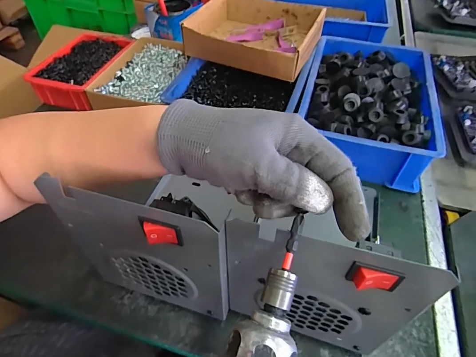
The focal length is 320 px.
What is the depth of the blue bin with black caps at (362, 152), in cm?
55.4
